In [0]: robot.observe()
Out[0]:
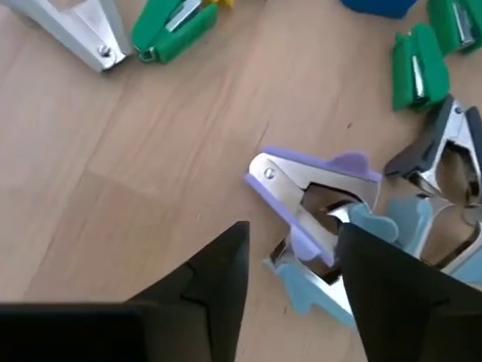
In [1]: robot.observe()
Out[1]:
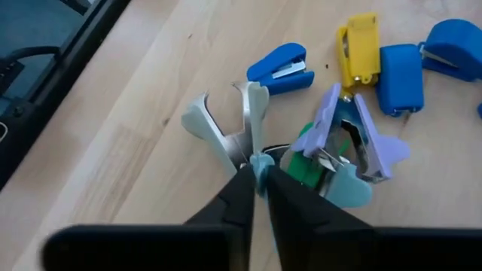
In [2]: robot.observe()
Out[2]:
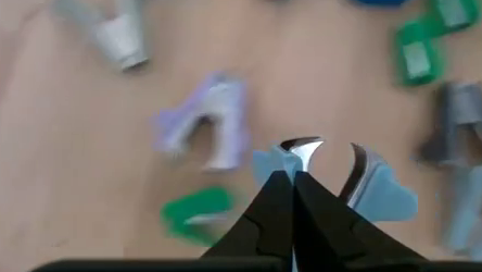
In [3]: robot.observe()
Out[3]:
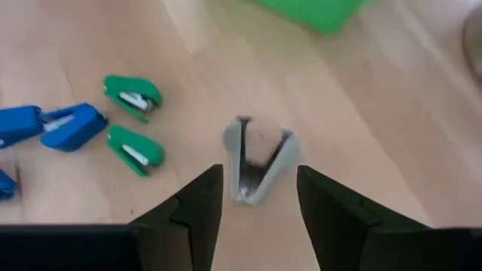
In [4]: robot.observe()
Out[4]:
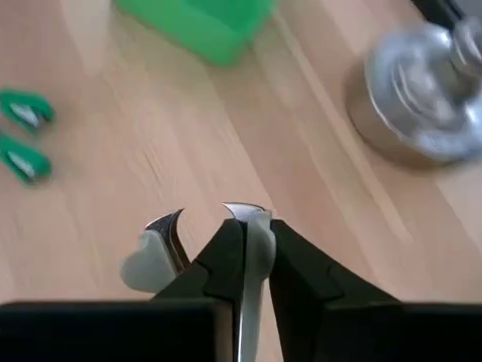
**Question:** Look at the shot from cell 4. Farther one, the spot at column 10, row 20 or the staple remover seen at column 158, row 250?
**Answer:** Given the spot at column 10, row 20 and the staple remover seen at column 158, row 250, the farther one from the lens is the spot at column 10, row 20.

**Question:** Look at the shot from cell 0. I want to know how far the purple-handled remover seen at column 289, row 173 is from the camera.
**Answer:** The camera's distance to the purple-handled remover seen at column 289, row 173 comes out to 13.7 centimetres.

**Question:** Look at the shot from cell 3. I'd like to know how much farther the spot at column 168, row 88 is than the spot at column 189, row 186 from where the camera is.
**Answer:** The depth of the spot at column 168, row 88 minus the depth of the spot at column 189, row 186 comes out to 10.4 centimetres.

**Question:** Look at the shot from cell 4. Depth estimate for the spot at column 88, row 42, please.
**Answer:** The spot at column 88, row 42 is at a depth of 27.1 centimetres.

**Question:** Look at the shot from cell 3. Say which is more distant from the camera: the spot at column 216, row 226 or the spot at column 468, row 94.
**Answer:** Checking the spot at column 216, row 226 against the spot at column 468, row 94, the farther from the camera turns out to be the spot at column 468, row 94.

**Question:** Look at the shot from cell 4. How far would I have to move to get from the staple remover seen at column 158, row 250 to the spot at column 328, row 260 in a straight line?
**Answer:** The spot at column 328, row 260 lies at a distance from the staple remover seen at column 158, row 250 of about 6.3 centimetres.

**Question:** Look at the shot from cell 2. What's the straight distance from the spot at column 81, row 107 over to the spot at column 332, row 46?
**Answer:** The spot at column 81, row 107 and the spot at column 332, row 46 sit about 15.1 centimetres from each other.

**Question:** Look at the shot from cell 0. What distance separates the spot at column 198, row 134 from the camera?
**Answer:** Seen from the camera, the spot at column 198, row 134 lies at a depth of 15.4 centimetres.

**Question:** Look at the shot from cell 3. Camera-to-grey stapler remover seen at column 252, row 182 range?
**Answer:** In camera coordinates, the grey stapler remover seen at column 252, row 182 has a depth of 16.6 centimetres.

